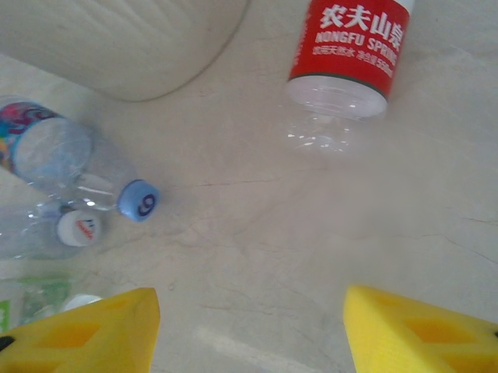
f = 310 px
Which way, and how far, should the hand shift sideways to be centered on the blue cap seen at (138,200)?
8.4 centimetres left.

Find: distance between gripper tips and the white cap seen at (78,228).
22.2 centimetres.

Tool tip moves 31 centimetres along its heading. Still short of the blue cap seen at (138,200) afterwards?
No.

